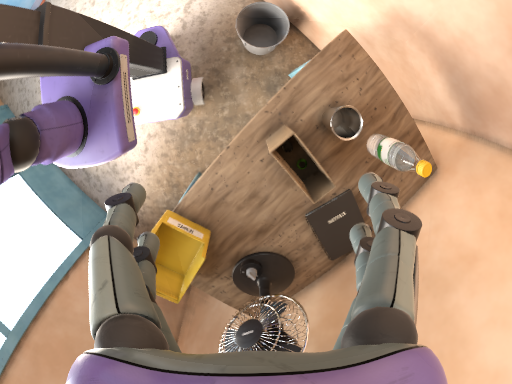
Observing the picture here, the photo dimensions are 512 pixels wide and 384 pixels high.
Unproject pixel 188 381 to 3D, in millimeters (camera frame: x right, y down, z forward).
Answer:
(-10, 29, 24)

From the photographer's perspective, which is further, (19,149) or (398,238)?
(19,149)

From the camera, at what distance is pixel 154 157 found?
4.248ft

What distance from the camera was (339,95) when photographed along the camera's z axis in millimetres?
486

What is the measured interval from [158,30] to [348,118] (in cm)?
95.4

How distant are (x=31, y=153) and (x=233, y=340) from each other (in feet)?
2.088

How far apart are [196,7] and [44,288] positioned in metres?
1.759

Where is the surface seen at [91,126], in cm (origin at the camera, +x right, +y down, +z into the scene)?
(-39.5, -15.7, 41.5)

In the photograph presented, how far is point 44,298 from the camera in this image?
26.53 inches

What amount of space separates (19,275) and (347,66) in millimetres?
1669

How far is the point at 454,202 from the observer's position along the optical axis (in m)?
0.455

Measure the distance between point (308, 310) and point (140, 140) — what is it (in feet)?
4.257

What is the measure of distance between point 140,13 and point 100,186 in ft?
4.007

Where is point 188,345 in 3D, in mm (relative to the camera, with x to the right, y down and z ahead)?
(-395, 898, 1042)

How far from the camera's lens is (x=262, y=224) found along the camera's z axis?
0.628 meters

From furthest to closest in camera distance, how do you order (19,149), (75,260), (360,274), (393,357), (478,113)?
(75,260) → (478,113) → (19,149) → (360,274) → (393,357)

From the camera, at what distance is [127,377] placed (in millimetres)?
23

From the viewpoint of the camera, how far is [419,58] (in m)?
0.473

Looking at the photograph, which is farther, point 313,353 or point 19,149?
point 19,149

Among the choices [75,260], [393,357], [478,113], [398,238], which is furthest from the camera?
[75,260]

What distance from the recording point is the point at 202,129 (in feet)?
4.060

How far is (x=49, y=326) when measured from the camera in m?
0.618
